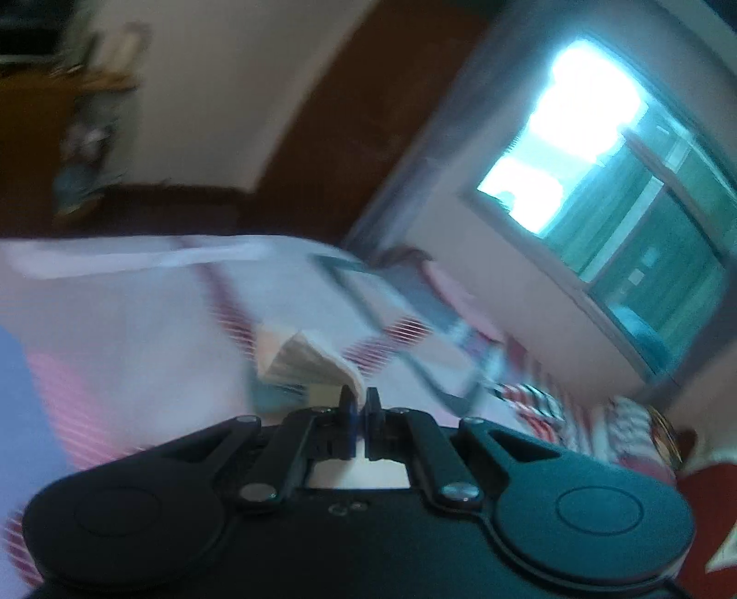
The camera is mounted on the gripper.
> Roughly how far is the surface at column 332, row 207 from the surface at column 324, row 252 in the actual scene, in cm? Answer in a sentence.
The actual distance between the surface at column 332, row 207 and the surface at column 324, row 252 is close to 164.7 cm.
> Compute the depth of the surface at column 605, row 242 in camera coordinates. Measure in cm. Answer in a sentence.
The surface at column 605, row 242 has a depth from the camera of 151.6 cm.
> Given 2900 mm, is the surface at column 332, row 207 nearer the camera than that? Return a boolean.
true
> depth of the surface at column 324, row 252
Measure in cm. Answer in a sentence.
From the lens, the surface at column 324, row 252 is about 39.5 cm away.
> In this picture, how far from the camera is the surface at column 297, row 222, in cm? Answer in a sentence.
The range from the camera to the surface at column 297, row 222 is 207.9 cm.
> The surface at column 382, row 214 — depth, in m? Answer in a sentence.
The surface at column 382, row 214 sits 1.729 m from the camera.
